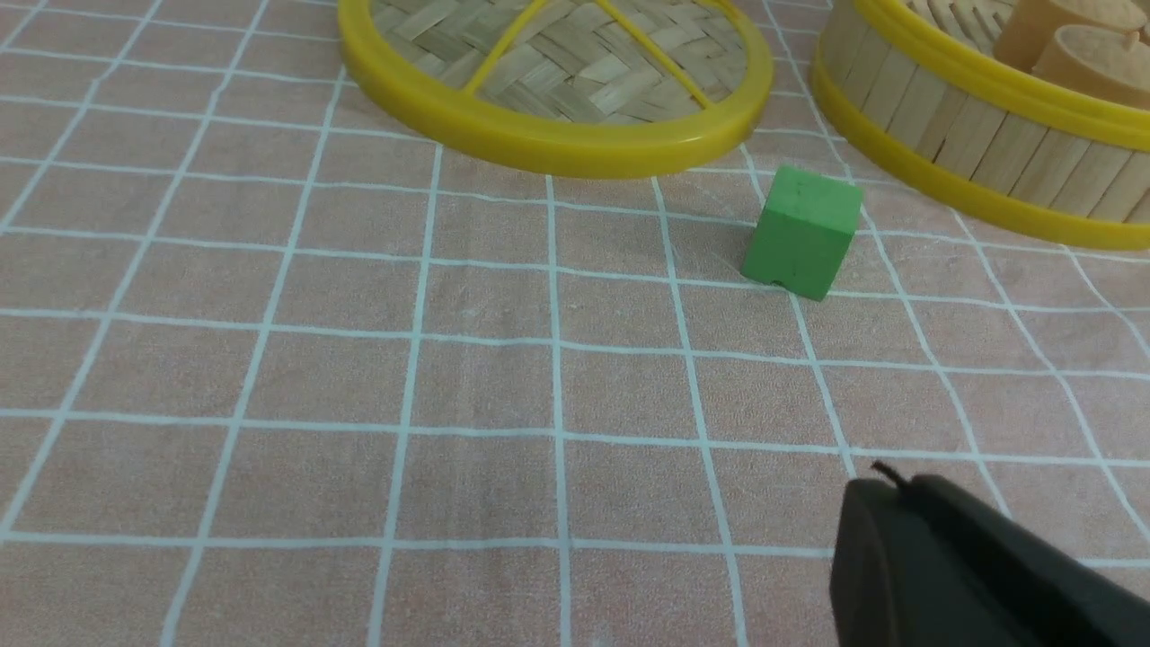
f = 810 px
Query: Is the breadth of the green cube smaller than 6.5cm? Answer in JSON.
Result: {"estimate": true}
Query: Report the depth value at the green cube. In cm, please. Answer in JSON.
Result: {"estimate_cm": 31.2}
